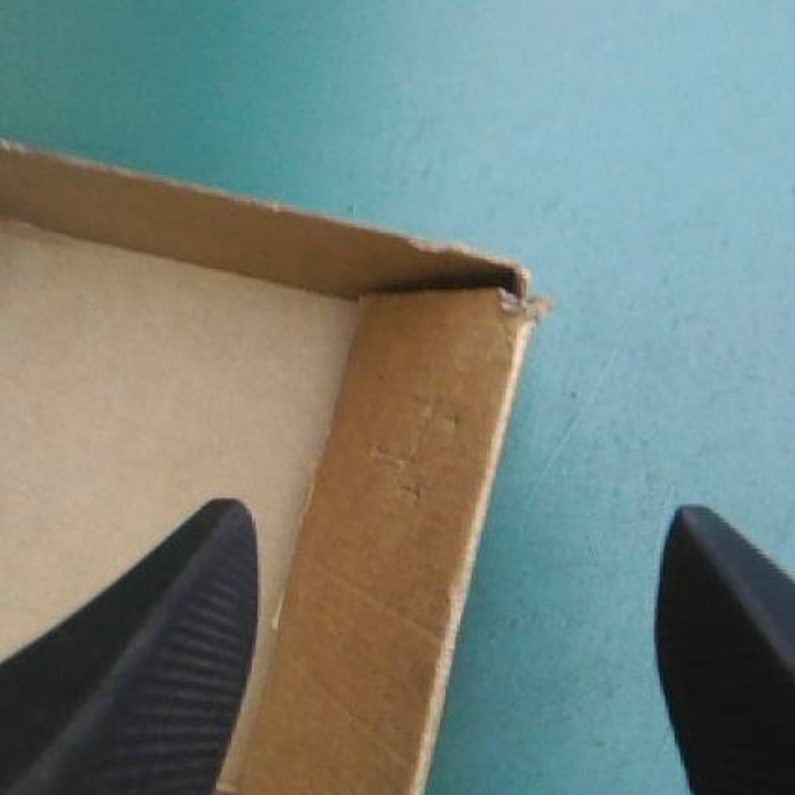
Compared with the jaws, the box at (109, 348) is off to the left.
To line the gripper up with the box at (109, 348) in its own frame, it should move 124 mm left and 54 mm down.
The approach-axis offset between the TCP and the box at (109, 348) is 208 mm.
